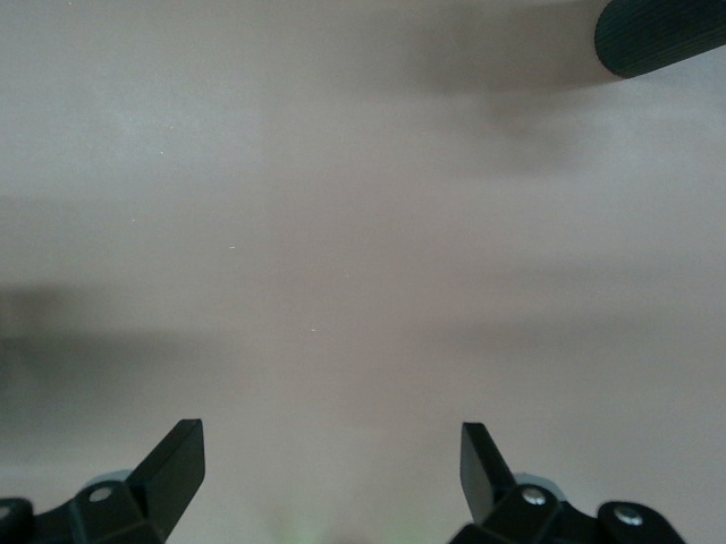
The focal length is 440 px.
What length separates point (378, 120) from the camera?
1.761 feet

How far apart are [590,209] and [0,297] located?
0.79 m

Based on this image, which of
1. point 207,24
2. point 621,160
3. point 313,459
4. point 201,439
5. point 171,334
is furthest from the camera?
point 313,459

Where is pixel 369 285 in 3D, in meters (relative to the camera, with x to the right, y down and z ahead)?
(0.004, 0.015, 0.582)

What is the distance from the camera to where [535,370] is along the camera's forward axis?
61.0cm

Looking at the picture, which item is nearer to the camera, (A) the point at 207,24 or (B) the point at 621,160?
(A) the point at 207,24

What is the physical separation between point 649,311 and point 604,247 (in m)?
0.11

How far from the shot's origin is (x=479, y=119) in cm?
53.7

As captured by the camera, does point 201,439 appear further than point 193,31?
No

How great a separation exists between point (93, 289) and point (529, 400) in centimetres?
61.7

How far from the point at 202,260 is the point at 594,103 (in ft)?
1.75

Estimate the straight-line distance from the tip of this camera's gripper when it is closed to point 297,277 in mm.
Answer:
426

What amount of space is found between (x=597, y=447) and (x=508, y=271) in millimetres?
303

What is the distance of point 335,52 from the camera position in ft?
1.71

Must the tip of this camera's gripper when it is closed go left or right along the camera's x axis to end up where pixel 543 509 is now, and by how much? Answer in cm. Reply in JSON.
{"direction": "right", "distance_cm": 5.2}

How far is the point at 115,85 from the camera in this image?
52.5cm

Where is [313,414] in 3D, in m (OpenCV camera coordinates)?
(-0.074, 0.200, 0.623)

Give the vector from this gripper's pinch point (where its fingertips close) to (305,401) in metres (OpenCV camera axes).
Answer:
(-0.074, 0.121, 0.455)

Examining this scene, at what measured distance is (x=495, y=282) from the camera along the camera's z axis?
0.58 meters

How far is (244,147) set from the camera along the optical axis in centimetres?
54.3

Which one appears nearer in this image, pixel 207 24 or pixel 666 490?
pixel 207 24

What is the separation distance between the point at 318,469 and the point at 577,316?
16.87 inches

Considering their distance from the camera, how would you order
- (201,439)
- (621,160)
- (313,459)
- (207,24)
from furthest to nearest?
1. (313,459)
2. (621,160)
3. (207,24)
4. (201,439)

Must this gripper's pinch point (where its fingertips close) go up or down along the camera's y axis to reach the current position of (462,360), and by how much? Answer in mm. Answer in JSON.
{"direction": "down", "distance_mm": 61}

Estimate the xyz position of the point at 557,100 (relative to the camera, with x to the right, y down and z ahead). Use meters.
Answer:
(0.235, -0.213, 0.533)

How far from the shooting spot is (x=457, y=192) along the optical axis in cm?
55.6

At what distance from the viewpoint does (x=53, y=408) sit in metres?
0.62
